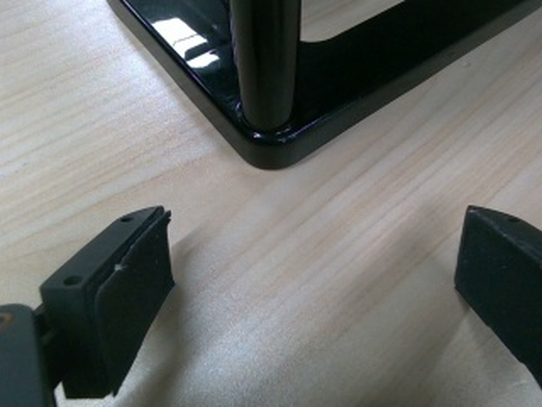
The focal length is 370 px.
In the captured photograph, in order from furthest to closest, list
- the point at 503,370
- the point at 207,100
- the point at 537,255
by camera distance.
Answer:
the point at 207,100 > the point at 503,370 > the point at 537,255

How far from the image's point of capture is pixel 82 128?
5.10 inches

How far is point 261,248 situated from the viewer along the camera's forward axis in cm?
10.8

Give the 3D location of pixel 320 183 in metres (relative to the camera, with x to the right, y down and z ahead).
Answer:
(0.016, -0.006, 0.118)

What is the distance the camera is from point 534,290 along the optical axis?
6.6cm

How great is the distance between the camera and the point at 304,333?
96 millimetres

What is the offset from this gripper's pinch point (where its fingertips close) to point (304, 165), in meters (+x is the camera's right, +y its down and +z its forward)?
(-0.001, -0.020, 0.008)

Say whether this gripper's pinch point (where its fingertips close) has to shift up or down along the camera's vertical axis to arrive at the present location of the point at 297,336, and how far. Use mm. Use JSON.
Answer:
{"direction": "down", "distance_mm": 27}

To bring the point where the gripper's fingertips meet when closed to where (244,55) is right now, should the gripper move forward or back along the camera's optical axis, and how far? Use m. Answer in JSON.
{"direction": "back", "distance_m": 0.023}

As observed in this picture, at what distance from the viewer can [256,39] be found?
0.085 meters

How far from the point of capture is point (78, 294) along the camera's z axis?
5.9cm

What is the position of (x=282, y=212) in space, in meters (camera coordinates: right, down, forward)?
(0.003, 0.003, 0.113)

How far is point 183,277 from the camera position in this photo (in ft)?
0.341

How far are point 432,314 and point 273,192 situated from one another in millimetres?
57

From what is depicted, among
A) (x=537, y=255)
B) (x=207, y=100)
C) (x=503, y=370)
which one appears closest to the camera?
(x=537, y=255)

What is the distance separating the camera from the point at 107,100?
13.5 centimetres

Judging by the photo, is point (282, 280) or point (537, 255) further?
point (282, 280)

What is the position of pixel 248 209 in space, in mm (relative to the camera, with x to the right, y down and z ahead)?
(-7, 2, 114)

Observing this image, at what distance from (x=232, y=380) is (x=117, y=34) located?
0.140m

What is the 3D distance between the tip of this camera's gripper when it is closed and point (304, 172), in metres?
0.019

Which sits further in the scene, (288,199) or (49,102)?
(49,102)

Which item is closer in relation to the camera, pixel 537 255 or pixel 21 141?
pixel 537 255

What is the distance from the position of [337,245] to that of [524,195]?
0.207 ft

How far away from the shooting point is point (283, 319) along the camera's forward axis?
0.098 m

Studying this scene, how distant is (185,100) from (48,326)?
0.093m

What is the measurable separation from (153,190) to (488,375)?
107 mm
